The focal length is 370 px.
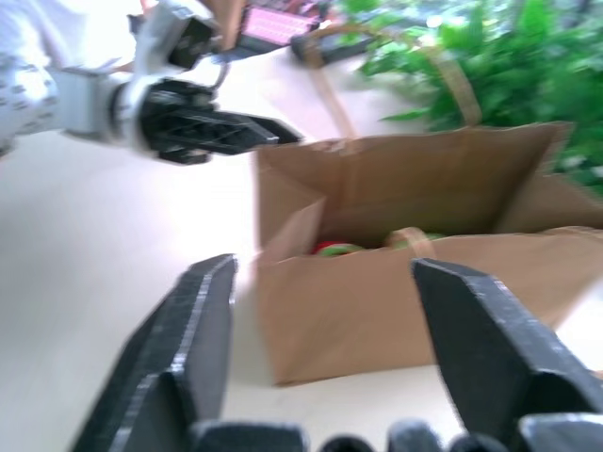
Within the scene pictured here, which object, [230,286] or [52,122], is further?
[52,122]

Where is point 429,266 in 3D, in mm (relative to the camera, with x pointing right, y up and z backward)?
(34, -10, -95)

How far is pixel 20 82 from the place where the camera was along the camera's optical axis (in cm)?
25.2

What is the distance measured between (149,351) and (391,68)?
68.7cm

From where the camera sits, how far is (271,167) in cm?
23.2

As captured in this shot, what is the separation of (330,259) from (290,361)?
0.297 feet

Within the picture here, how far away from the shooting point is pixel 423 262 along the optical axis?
0.100 metres

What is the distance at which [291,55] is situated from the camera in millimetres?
739

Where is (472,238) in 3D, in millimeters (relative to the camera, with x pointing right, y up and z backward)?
(90, -7, -189)

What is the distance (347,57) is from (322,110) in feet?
0.724

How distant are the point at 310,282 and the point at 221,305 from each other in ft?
0.391

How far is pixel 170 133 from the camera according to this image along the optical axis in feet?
0.890

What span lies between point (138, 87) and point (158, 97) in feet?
0.057

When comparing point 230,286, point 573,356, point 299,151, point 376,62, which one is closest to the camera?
point 573,356

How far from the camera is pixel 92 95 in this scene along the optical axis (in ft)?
0.906

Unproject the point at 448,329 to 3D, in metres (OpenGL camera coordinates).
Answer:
(0.035, -0.023, -0.084)

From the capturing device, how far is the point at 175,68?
0.927 ft

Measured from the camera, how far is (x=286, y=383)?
256mm

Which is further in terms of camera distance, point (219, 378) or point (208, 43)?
point (208, 43)

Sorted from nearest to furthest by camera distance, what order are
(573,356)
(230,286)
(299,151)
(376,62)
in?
(573,356)
(230,286)
(299,151)
(376,62)

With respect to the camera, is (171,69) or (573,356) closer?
(573,356)

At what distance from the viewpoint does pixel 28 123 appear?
26.7 centimetres

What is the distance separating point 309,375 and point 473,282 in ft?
0.662
